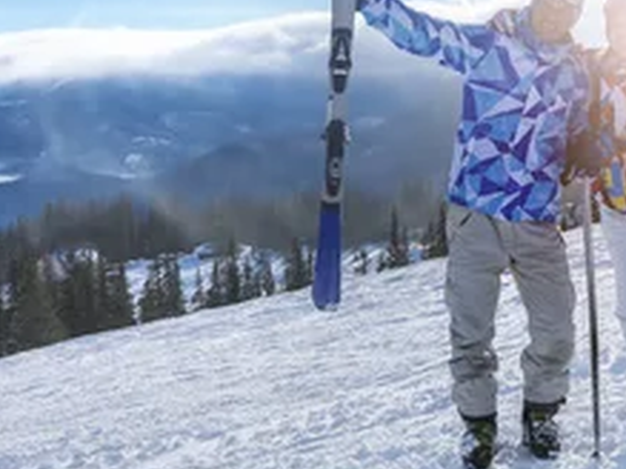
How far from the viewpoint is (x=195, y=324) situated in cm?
1788

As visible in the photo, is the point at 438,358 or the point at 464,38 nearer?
the point at 464,38

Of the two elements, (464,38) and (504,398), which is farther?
(504,398)

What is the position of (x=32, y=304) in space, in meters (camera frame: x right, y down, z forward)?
(-18.54, 4.55, 77.96)

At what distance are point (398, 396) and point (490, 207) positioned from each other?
3061mm

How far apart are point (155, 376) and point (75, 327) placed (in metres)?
71.4

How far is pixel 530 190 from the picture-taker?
622 cm

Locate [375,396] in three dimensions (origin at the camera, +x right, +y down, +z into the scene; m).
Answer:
(0.54, 1.32, 9.15)

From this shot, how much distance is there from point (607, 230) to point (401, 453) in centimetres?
197

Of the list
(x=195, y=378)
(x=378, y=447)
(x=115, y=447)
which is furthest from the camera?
(x=195, y=378)

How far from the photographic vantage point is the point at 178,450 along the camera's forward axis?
898 cm

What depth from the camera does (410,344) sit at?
11.2m

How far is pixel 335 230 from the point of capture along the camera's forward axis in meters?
7.37

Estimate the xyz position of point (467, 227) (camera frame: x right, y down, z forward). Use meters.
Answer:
(0.90, -0.04, 6.34)

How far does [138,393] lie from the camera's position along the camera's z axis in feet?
40.8

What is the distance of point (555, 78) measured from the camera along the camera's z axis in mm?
6181

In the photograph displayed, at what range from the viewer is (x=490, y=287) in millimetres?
6373

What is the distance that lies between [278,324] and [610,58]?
965 centimetres

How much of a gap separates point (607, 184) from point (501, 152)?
0.74 metres

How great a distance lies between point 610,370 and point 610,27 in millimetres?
2921

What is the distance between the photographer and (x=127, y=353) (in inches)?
641

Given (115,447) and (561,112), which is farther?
(115,447)

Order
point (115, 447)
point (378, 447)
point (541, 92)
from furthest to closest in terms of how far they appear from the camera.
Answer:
point (115, 447), point (378, 447), point (541, 92)
